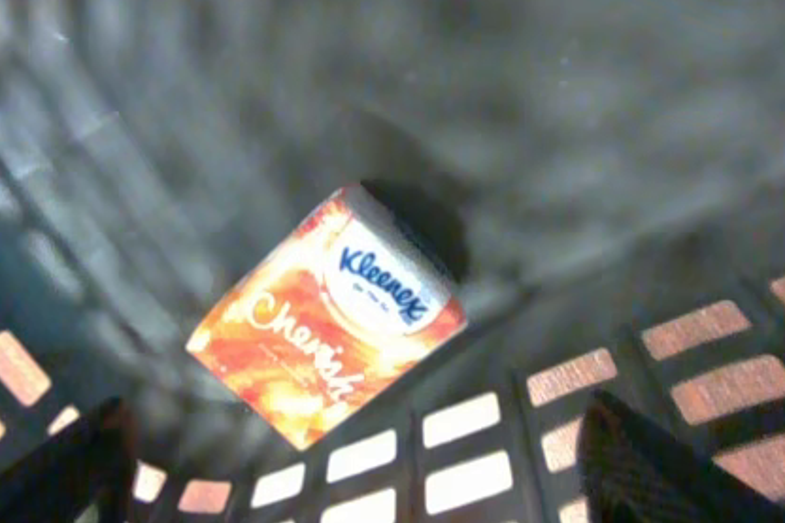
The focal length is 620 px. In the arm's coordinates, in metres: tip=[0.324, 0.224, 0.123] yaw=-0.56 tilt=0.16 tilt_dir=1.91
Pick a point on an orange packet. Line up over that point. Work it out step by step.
Orange packet: at (342, 312)
Where the gripper would land: (397, 222)
Gap right in the picture ≈ -0.014 m
Gap up in the picture ≈ -0.024 m
Picture right, in the arm's axes = (cos(yaw), sin(yaw)) = (cos(-0.56), sin(-0.56)) = (0.847, -0.531)
Picture up, in the arm's axes = (-sin(yaw), cos(yaw)) = (0.531, 0.847)
Move = gap right · picture right + gap up · picture up = -0.014 · (0.847, -0.531) + (-0.024) · (0.531, 0.847) = (-0.025, -0.013) m
Target = tip + move = (0.324, 0.224) + (-0.025, -0.013) = (0.299, 0.211) m
Distance to move = √((-0.025)² + (-0.013)²) = 0.028 m
Lined up before moving (within 0.02 m)? 0.028 ≥ 0.02, so no
